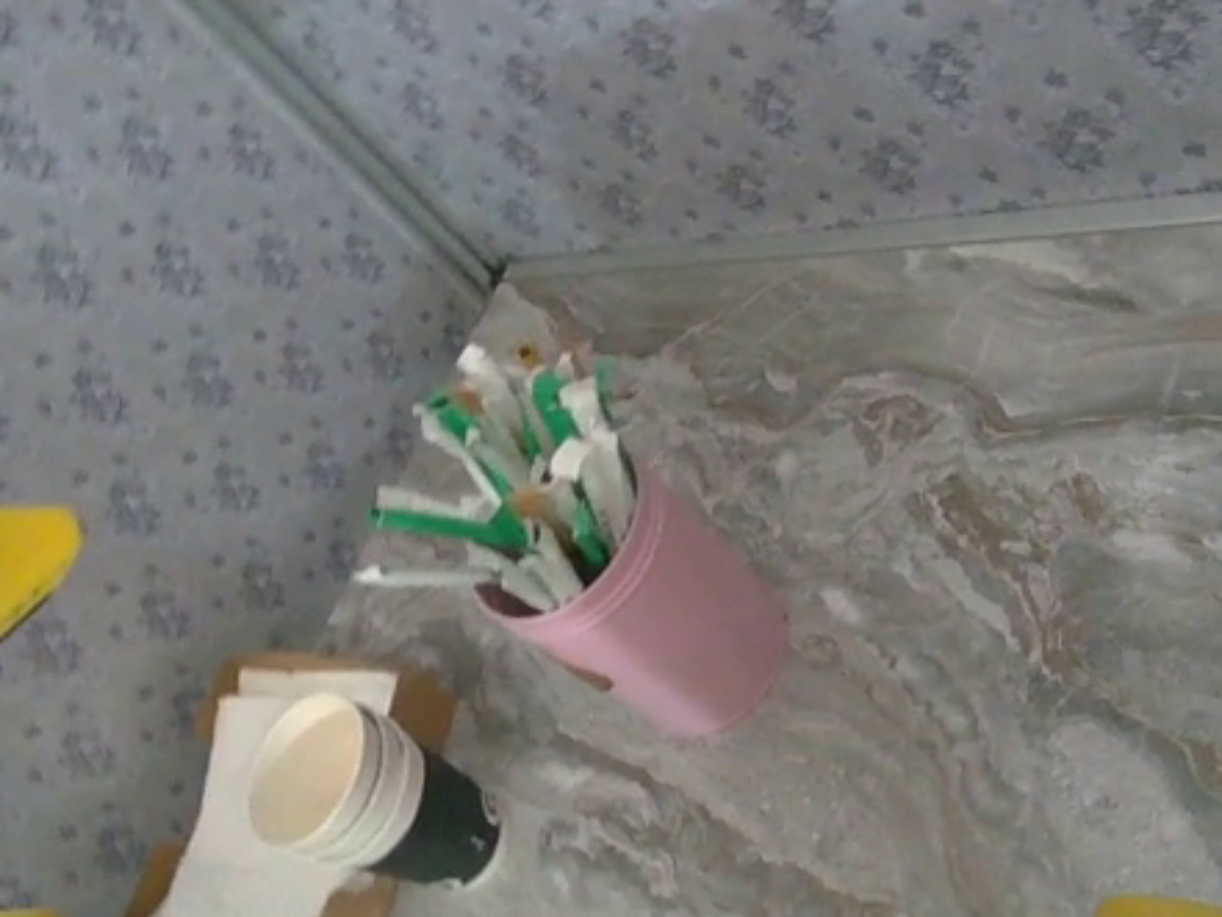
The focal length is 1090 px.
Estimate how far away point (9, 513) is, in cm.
40.4
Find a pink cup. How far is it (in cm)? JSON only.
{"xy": [680, 624], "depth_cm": 54.2}
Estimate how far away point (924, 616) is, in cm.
57.1
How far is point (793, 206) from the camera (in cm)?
77.2
